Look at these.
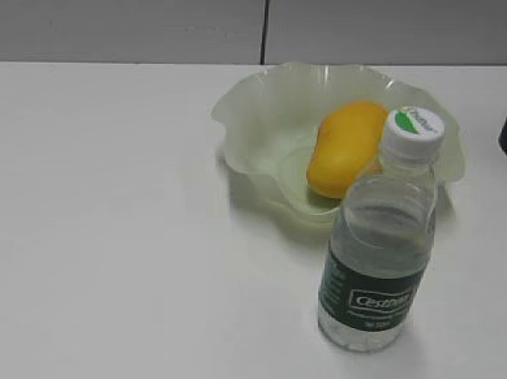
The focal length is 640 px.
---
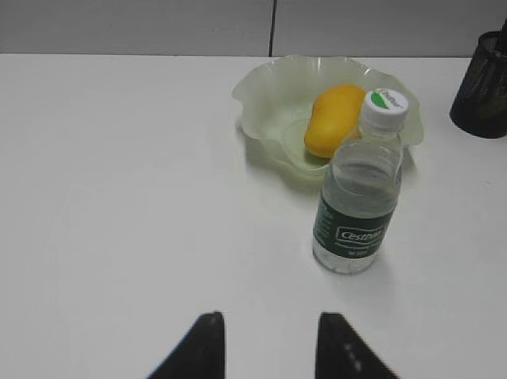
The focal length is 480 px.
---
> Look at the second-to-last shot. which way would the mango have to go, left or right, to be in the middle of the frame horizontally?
Left
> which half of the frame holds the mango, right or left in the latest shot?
Right
